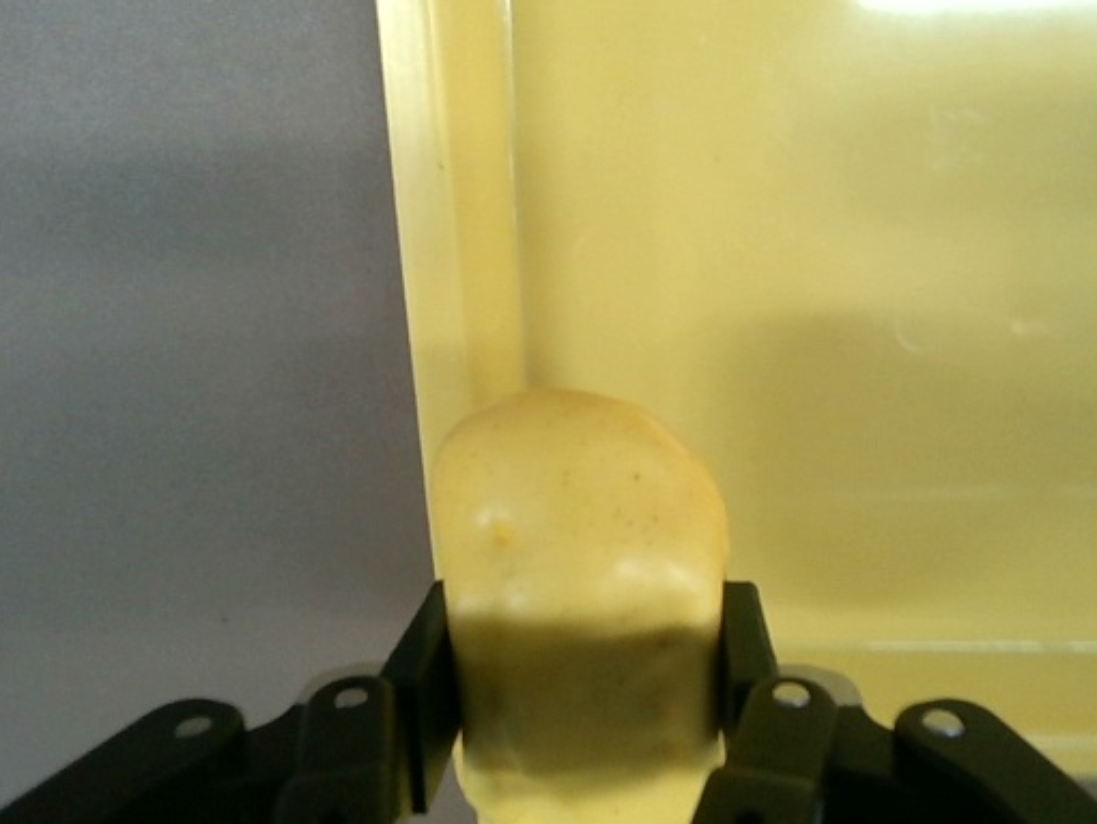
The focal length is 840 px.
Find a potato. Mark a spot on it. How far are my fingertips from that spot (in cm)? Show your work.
Where the fingertips would meet: pixel (595, 662), depth ≈ 16.4 cm
Potato: pixel (577, 564), depth ≈ 12.8 cm
Forward = object depth - fingertip depth = 12.8 - 16.4 = -3.6 cm
Right of the fingertips ≈ 0.0 cm
Down from the fingertips ≈ -2.9 cm
Straight-line distance = sqrt(forward^2 + right^2 + down^2) = sqrt((-3.6)^2 + 0.0^2 + (-2.9)^2) = 4.6 cm
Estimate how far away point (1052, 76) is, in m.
0.220
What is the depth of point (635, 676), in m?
0.131
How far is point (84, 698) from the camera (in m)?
0.294
